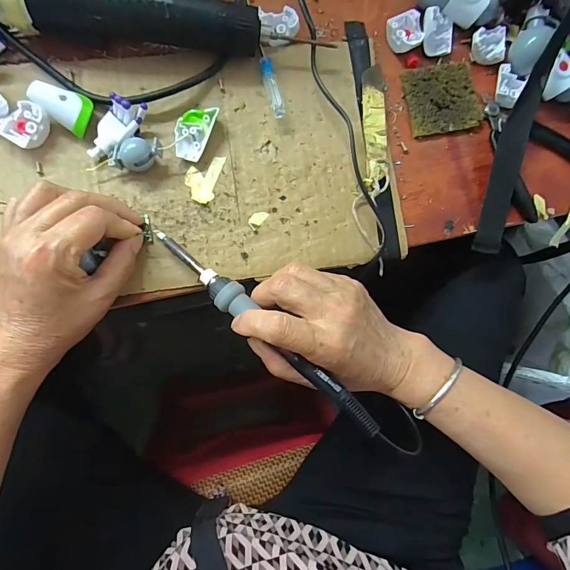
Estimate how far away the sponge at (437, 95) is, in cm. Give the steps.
Opposite edges: (408, 117), (480, 102)
Real size: about 6.3 cm
Size in the image = sqrt((480 - 408)^2 + (117 - 102)^2) = 74 px
Focal length: about 370 px
Depth = focal length * real size / size in the image = 370 * 6.3 / 74 = 31.5 cm
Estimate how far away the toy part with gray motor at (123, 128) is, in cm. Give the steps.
Opposite edges: (145, 102), (120, 169)
Real size: about 5.4 cm
Size in the image = sqrt((145 - 120)^2 + (169 - 102)^2) = 72 px
Depth = focal length * real size / size in the image = 370 * 5.4 / 72 = 27.8 cm
